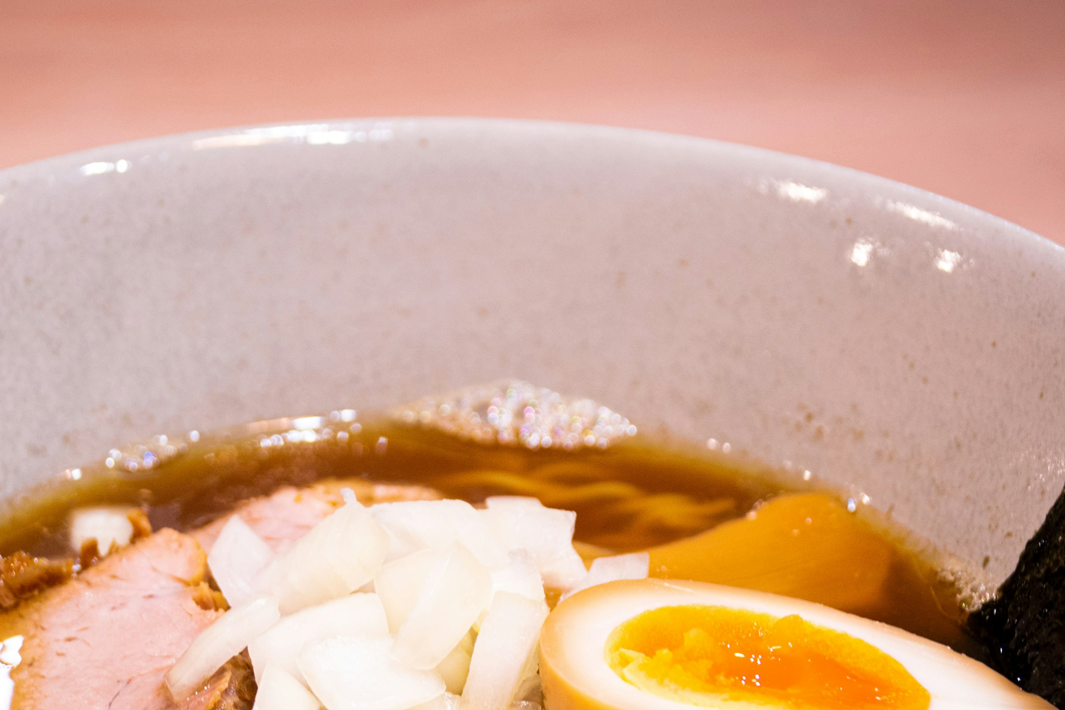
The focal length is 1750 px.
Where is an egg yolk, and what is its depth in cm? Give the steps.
Location: (763, 665)
Edge pixels: (610, 637), (930, 696)
Size in the image = √((930 − 610)² + (696 − 637)²) = 325 px
True size ≈ 3.3 cm
Distance = focal length × true size ÷ size in the image = 1750 × 3.3 ÷ 325 = 17.8 cm
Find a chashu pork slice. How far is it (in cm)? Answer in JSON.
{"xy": [93, 677], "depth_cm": 20.7}
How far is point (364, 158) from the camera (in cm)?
23.0
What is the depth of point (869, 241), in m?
0.215
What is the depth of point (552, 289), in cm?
23.9
